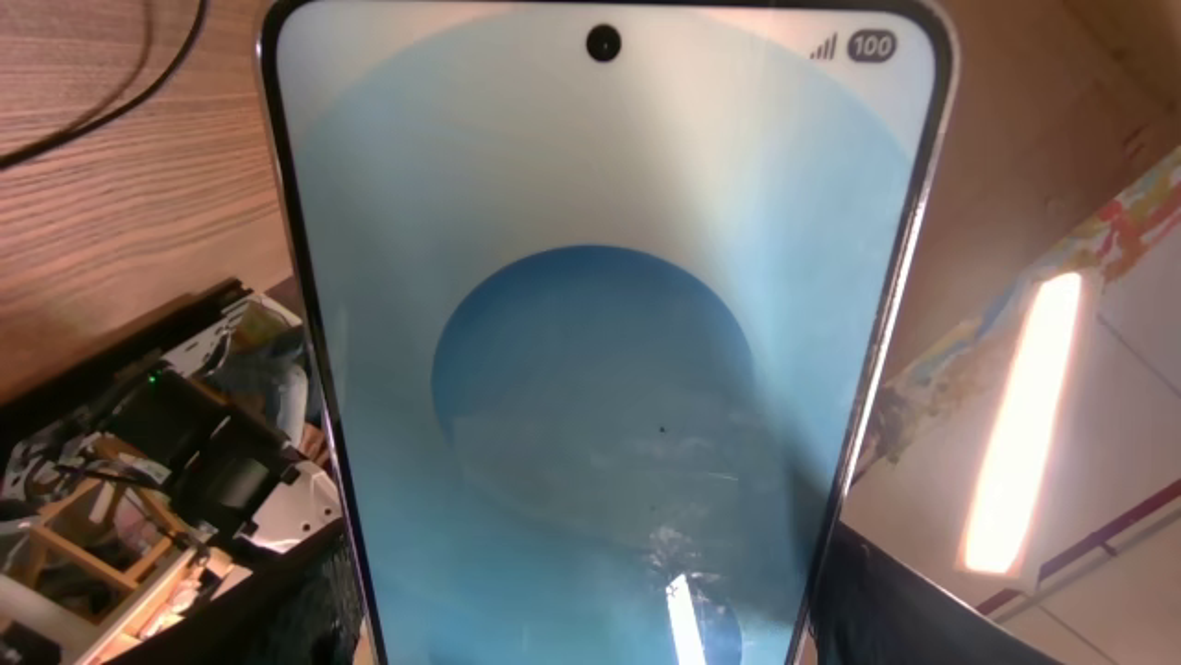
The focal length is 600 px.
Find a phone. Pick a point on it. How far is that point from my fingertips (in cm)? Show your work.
Where the fingertips would meet: at (585, 546), depth: about 9.5 cm
Phone: at (604, 185), depth: about 6.7 cm
Forward = object depth - fingertip depth = 6.7 - 9.5 = -2.8 cm
Right of the fingertips: about 0.2 cm
Down from the fingertips: about -5.0 cm
Distance = sqrt(forward^2 + right^2 + down^2) = sqrt((-2.8)^2 + 0.2^2 + (-5.0)^2) = 5.7 cm
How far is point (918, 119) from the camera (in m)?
0.064
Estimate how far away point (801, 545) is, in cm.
8.8
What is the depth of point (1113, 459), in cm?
205.0
